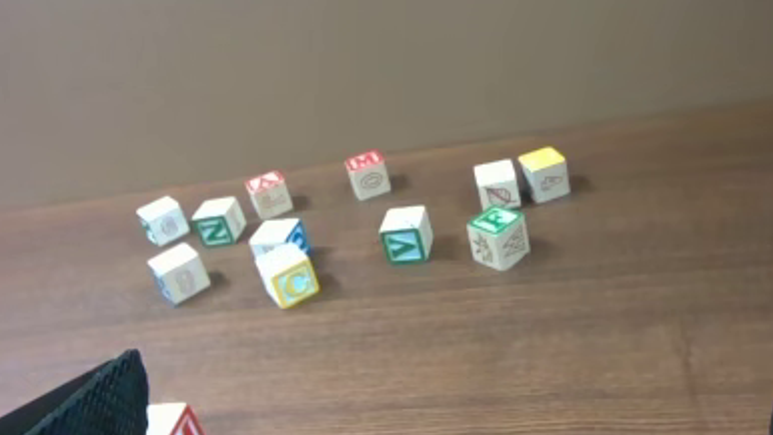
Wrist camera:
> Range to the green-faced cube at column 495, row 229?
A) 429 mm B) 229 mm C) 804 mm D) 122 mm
A) 429 mm
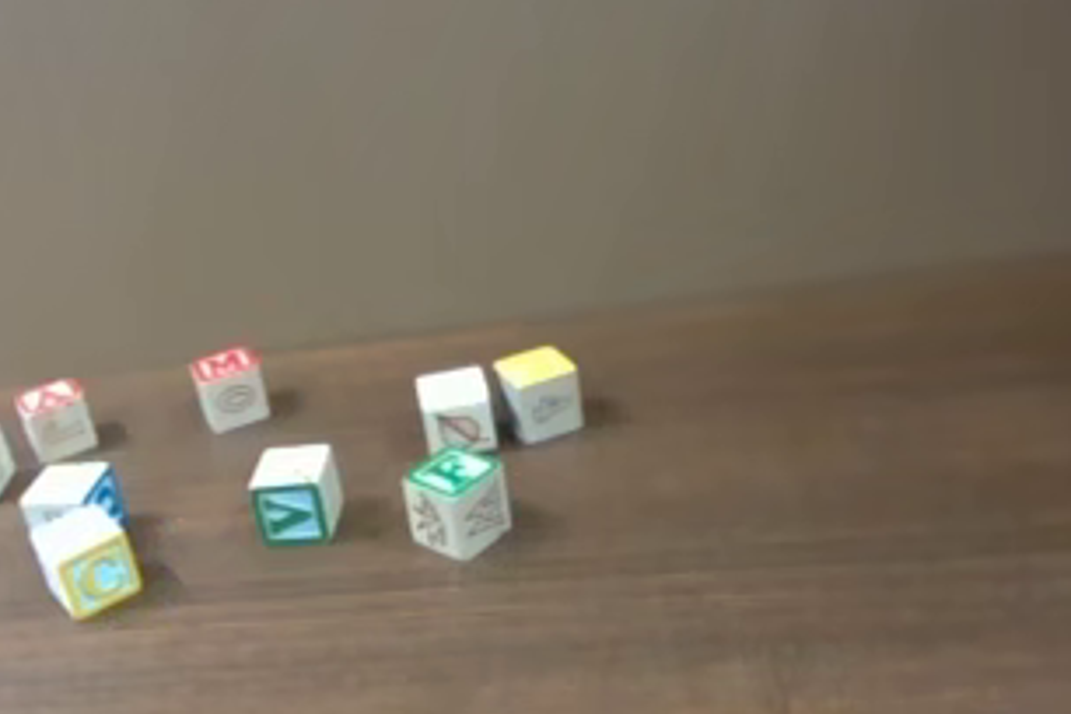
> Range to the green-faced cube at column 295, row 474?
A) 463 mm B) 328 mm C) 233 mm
A) 463 mm
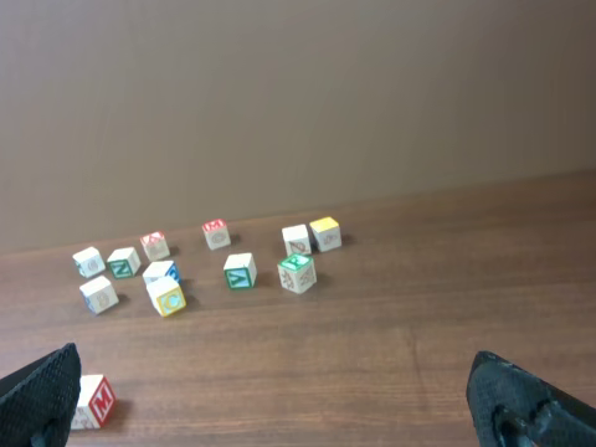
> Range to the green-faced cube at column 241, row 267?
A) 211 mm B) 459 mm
B) 459 mm
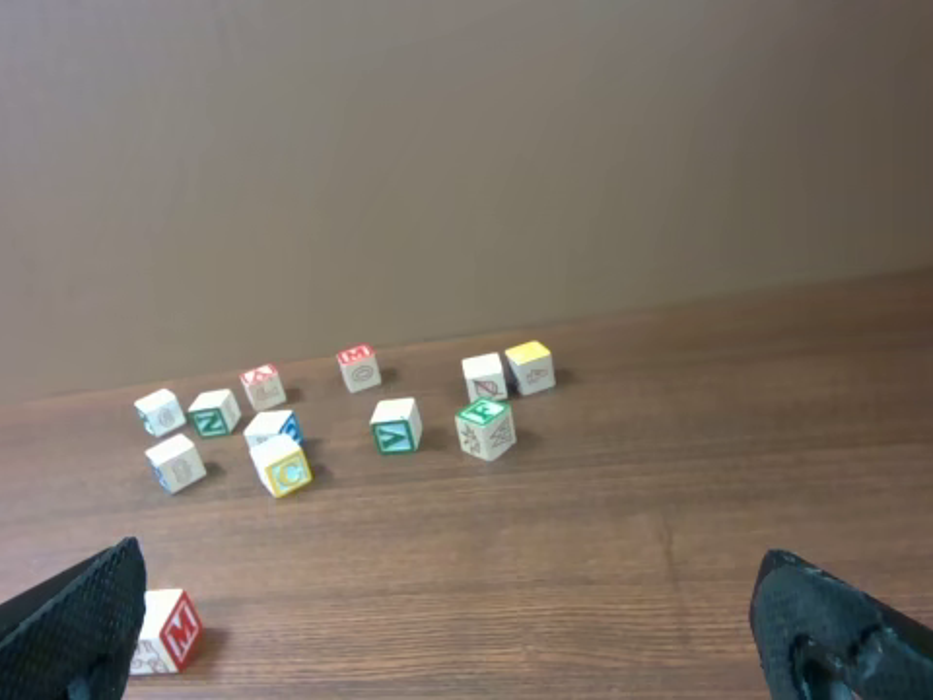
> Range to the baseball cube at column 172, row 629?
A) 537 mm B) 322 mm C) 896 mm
B) 322 mm
